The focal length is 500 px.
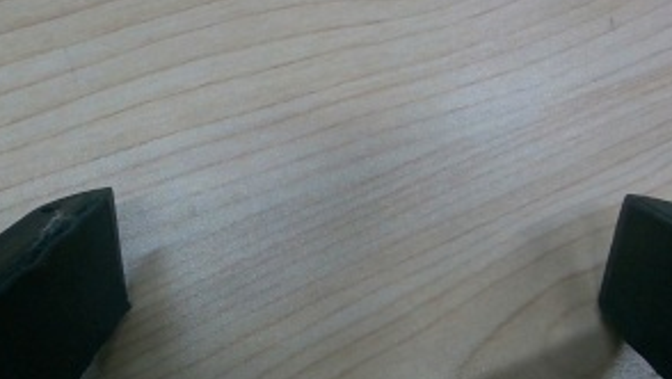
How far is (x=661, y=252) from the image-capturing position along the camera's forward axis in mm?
74

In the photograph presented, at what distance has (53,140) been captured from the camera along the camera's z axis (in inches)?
4.28

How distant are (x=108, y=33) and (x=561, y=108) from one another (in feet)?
0.366

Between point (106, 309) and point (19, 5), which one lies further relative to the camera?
point (19, 5)

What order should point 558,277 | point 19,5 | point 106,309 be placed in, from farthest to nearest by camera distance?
1. point 19,5
2. point 558,277
3. point 106,309

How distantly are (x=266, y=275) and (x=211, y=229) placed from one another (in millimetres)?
15

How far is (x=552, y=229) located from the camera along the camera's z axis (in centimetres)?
10.4

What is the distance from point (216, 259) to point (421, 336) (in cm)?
4.3

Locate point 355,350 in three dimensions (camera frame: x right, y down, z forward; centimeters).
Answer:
(0.4, 3.0, 9.2)

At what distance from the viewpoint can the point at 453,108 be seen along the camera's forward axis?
11.6cm

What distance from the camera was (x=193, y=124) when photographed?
112mm

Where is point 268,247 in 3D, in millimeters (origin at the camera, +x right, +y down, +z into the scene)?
(-14, 12, 100)

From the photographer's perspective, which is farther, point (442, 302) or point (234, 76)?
point (234, 76)

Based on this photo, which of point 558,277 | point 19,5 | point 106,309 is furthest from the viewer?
point 19,5

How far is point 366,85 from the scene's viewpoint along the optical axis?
0.387 feet

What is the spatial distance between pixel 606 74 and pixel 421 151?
52 millimetres

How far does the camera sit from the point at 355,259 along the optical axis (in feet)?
0.328

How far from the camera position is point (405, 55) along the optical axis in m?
0.122

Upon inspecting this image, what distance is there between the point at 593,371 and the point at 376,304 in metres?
0.041

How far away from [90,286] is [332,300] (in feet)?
0.143

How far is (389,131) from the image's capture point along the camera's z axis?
0.113m

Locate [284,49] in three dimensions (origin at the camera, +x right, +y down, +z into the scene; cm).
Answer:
(-1.3, -3.5, 12.2)
